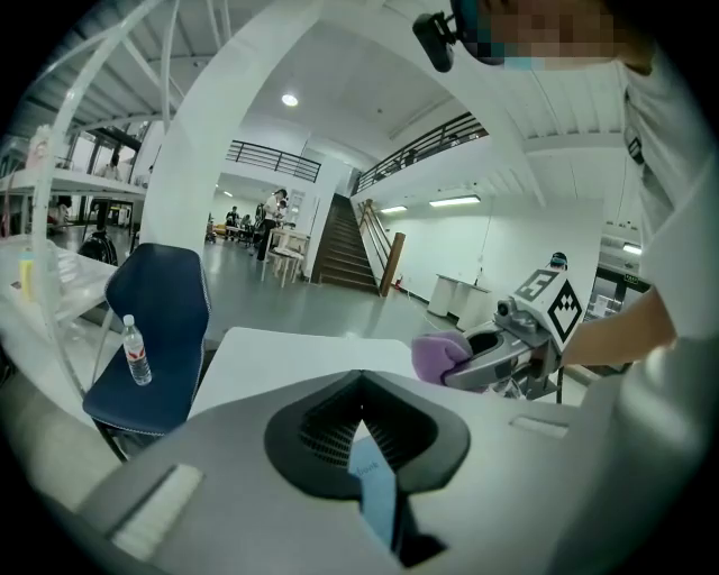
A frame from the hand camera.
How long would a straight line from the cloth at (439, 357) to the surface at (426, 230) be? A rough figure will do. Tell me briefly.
Somewhere around 14 feet.
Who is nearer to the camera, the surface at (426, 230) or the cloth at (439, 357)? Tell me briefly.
The cloth at (439, 357) is nearer.
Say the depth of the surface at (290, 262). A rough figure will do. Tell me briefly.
I'd estimate 8 feet.
